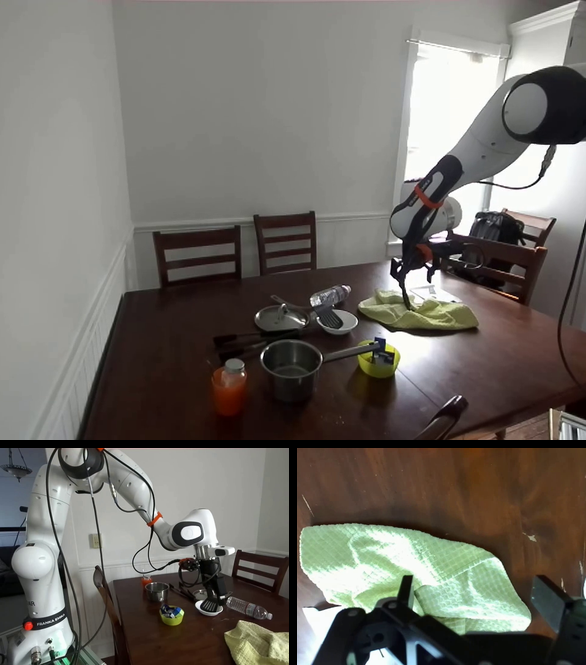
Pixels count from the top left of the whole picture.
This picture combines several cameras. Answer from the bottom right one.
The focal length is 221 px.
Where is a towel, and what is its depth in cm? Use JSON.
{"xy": [406, 559], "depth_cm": 33.8}
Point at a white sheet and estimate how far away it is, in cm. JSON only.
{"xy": [323, 621], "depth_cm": 48.2}
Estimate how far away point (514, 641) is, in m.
0.091
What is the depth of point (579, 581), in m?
0.332
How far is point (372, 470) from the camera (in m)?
0.308
